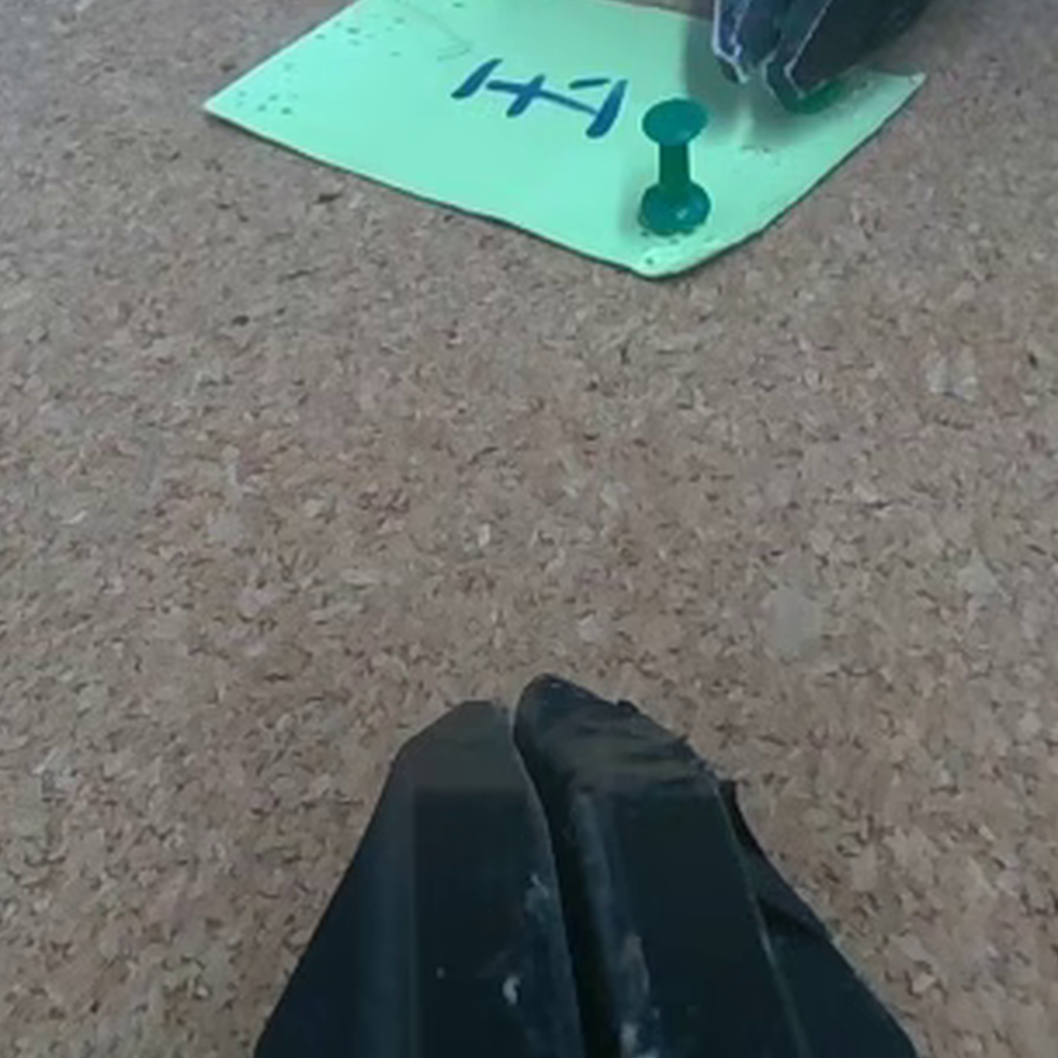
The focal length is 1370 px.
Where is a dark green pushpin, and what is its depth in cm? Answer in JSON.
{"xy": [674, 202], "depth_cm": 15.1}
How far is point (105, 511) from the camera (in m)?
0.132
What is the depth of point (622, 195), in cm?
15.6
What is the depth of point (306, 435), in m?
0.136
